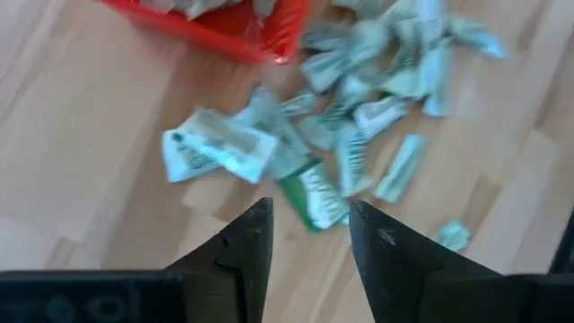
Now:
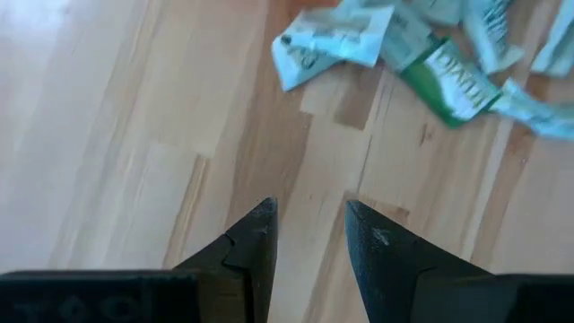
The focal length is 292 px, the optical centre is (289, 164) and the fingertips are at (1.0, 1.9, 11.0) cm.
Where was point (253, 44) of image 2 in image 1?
[145, 127]
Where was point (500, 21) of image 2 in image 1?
[358, 156]
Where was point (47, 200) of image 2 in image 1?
out of view
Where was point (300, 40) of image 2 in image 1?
[191, 142]
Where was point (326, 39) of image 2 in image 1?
[216, 150]
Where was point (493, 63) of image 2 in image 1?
[349, 187]
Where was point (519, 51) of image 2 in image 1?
[368, 181]
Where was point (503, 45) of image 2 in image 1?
[358, 174]
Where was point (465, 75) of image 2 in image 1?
[327, 194]
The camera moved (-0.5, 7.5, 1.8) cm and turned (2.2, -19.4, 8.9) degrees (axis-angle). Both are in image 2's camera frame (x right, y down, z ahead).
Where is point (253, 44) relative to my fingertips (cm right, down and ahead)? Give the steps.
Match in image 1: (145, 127)
Lens distortion: small
Corrected for the turn = (145, 127) rotated by (-2.2, 19.4, -8.9) degrees = (251, 155)
Disparity in y = 155 - 44 = 111 px
Pixels from centre = 155 - 164 = -9 px
Depth = (focal length * move down - pixels from centre * move ahead) / disparity = (292 * 7.5 - (-9) * 1.8) / 111 = (2190 - (-16.2)) / 111 = 2206.2 / 111 = 19.9 cm
Right of the camera = (x - centre x) * depth / focal length = (253 - 289) * 19.9 / 292 = -2.5 cm
Down from the camera = (y - centre y) * depth / focal length = (44 - 164) * 19.9 / 292 = -8.2 cm
Offset = (right, down, depth) - fingertips = (-2.5, -8.2, 19.9) - (1.0, 1.9, 11.0) = (-3.5, -10.1, 8.9) cm
Would the fingertips close on that exact spot? no
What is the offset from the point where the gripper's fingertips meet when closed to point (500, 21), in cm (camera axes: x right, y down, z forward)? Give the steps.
Match in image 1: (358, 156)
Lens distortion: small
Corrected for the turn = (358, 156) rotated by (-2.2, 19.4, -8.9) degrees = (474, 146)
Disparity in y = 146 - 21 = 125 px
Pixels from centre = 146 - 164 = -18 px
Depth = (focal length * move down - pixels from centre * move ahead) / disparity = (292 * 7.5 - (-18) * 1.8) / 125 = (2190 - (-32.4)) / 125 = 2222.4 / 125 = 17.8 cm
Right of the camera ≈ 13.1 cm
Down from the camera ≈ -8.9 cm
Offset = (right, down, depth) - fingertips = (13.1, -8.9, 17.8) - (1.0, 1.9, 11.0) = (12.1, -10.8, 6.8) cm
Would the fingertips close on that exact spot? no
